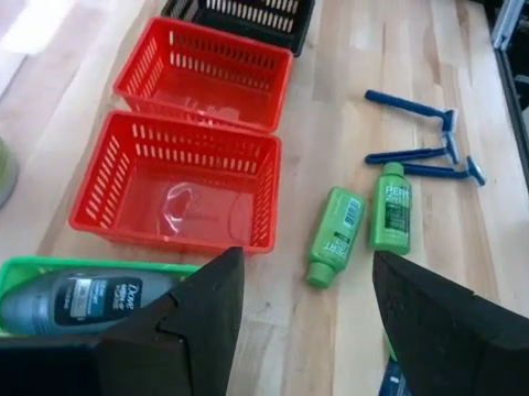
The alignment correction needed for the cap near (322, 274) in the gripper frame is 2.8 cm to the right and 10.9 cm down.
Pointing the fingers straight at the green basket near (21, 268) calls for a shift of 18.4 cm to the left and 7.0 cm down.
The left/right displacement of the black basket near (270, 21) relative to the tool tip is 2.1 cm to the left.
In the gripper's forward direction, the gap from the tips to the black basket near (270, 21) measures 41.6 cm.
Seen from the camera, the cap near (322, 274) lies at a depth of 30.8 cm.
